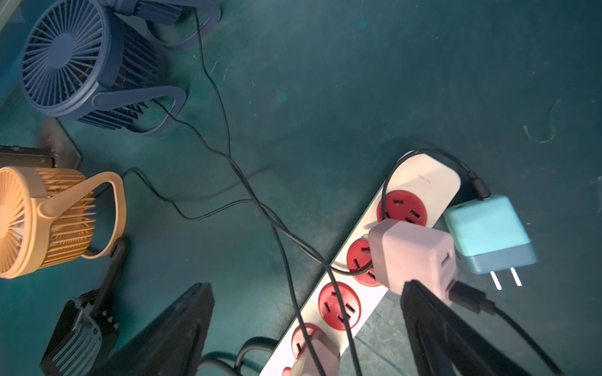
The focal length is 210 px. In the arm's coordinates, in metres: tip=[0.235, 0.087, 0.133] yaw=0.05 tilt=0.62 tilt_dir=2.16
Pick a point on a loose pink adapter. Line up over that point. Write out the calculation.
Loose pink adapter: at (412, 257)
Going straight down, the gripper lands at: (346, 244)
Offset right in the picture: about 0.048 m
Offset up in the picture: about 0.008 m, ignoring height (the point only appears below the landing spot because of the viewpoint)
Picture right, in the arm's axes = (cos(yaw), sin(yaw)) = (cos(0.05), sin(0.05)) = (0.999, 0.050)
Picture up, in the arm's axes = (-sin(yaw), cos(yaw)) = (-0.050, 0.999)
Move = offset right * picture right + offset up * picture up = 0.048 * (0.999, 0.050) + 0.008 * (-0.050, 0.999) = (0.048, 0.010) m
Target = tip + move = (0.235, 0.087) + (0.048, 0.010) = (0.283, 0.097) m
Length of the move = sqrt(0.048^2 + 0.010^2) = 0.049 m
Lined up already (within 0.02 m)? 0.049 >= 0.02, so no
